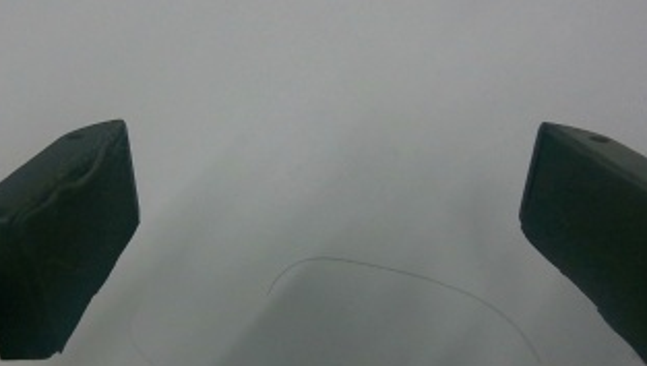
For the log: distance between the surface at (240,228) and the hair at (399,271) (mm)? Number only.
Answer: 49
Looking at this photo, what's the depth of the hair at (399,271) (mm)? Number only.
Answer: 126
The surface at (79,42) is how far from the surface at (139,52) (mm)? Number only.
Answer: 35
